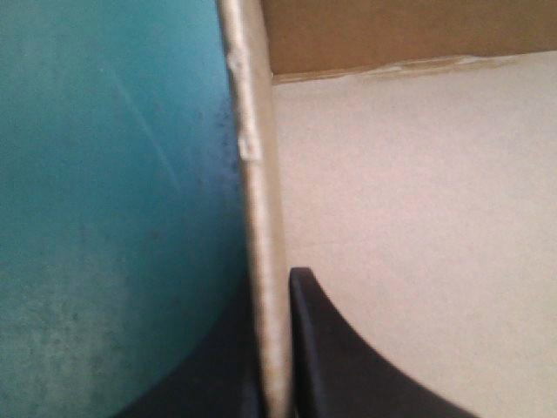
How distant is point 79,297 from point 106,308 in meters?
0.01

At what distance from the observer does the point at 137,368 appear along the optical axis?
0.16 m

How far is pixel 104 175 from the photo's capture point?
169 millimetres

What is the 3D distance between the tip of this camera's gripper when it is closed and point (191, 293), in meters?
0.06

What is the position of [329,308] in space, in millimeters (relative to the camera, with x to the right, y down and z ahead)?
(12, 26, 93)

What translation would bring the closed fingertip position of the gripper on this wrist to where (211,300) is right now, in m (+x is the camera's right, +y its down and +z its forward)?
(-0.026, 0.012, 0.046)

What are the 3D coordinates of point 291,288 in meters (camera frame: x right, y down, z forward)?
(0.004, 0.024, 0.102)

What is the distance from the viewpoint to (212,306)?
16.6 cm

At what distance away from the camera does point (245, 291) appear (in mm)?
102

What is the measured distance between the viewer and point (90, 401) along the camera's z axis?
16.3 centimetres

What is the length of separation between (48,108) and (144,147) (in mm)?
41

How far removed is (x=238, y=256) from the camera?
6.58 inches

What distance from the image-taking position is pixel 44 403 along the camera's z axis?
0.16 m

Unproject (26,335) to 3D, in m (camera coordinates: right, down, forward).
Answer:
(-0.094, 0.056, 0.164)

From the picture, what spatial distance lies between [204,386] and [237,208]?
104 millimetres

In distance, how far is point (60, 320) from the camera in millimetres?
165

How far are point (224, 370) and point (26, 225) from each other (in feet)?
0.43

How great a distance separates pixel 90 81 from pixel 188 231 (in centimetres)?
7.1

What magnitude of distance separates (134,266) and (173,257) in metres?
0.01

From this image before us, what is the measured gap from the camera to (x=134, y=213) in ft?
0.55

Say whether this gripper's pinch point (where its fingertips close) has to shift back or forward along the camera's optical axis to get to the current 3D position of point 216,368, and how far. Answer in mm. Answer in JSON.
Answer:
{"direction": "back", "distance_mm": 48}

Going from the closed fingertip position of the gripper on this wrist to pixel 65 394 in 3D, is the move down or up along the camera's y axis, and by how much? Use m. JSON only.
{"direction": "down", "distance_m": 0.046}
